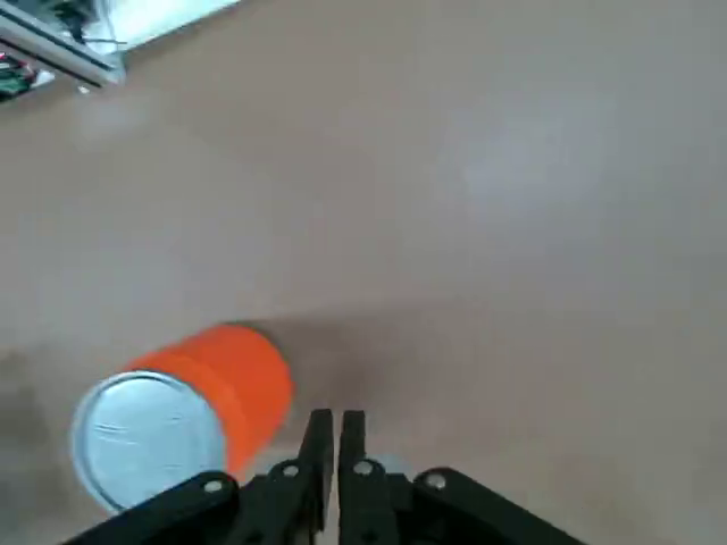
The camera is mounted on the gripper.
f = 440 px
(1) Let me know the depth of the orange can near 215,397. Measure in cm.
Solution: Depth: 44.2 cm.
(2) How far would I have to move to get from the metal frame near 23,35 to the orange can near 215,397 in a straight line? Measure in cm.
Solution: It comes to 45.1 cm.
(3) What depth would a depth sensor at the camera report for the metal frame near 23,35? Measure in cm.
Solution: It's about 48.4 cm away.
